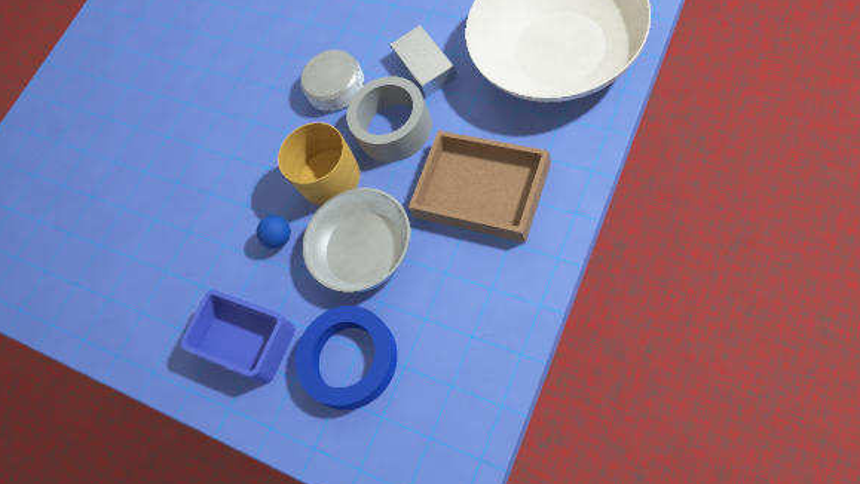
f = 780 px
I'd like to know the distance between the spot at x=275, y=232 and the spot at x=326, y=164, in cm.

12.2

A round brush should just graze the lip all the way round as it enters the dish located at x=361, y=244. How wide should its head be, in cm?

12.9

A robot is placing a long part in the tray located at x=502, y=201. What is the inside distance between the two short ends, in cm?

13.1

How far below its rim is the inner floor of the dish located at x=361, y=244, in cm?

2.9

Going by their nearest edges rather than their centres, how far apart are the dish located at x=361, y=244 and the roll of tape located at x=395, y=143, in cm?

5.4

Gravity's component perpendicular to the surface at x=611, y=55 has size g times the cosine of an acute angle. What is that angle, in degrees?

29

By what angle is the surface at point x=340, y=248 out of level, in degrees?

0

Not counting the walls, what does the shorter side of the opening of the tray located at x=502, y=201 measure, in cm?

9.8

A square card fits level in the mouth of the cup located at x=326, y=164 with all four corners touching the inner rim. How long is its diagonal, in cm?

8.4

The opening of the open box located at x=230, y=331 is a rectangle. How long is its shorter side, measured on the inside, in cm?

6.6

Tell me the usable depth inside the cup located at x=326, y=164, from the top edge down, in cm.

6.5

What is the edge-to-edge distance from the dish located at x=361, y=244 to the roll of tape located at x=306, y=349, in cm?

1.5

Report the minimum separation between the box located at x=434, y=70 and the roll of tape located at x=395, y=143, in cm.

1.0

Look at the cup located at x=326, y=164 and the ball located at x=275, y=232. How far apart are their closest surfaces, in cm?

3.8

